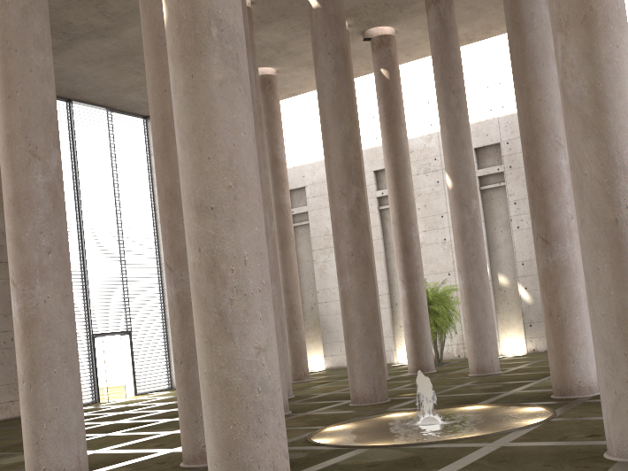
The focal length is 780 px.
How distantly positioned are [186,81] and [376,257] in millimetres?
22279

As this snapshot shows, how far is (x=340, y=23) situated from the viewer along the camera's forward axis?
1710cm

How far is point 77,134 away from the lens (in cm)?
2787

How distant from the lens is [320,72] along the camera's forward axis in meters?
17.0

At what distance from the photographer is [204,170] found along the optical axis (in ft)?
25.3

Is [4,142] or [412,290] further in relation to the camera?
[412,290]

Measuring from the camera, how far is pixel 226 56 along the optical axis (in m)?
7.91

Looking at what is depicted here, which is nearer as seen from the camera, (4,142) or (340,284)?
(4,142)

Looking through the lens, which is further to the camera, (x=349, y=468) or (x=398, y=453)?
(x=398, y=453)

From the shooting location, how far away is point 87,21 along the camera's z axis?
2168 centimetres

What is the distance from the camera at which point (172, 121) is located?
1133 centimetres

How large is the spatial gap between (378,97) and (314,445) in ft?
48.4

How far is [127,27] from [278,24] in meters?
4.19

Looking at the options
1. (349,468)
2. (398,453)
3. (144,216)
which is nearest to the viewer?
(349,468)

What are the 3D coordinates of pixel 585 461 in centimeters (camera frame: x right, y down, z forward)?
(285, 237, 799)

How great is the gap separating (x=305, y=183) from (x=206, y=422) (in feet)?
80.0

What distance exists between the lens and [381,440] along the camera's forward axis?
1113 centimetres

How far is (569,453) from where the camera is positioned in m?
8.52

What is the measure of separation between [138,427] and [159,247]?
548 inches

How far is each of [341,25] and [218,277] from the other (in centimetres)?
1084

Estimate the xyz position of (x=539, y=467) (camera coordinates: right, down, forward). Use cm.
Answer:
(237, 243, 801)

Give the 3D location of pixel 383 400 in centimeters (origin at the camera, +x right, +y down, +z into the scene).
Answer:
(145, 344, 1617)

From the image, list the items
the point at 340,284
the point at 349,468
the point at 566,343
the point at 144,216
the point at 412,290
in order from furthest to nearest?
1. the point at 144,216
2. the point at 412,290
3. the point at 340,284
4. the point at 566,343
5. the point at 349,468
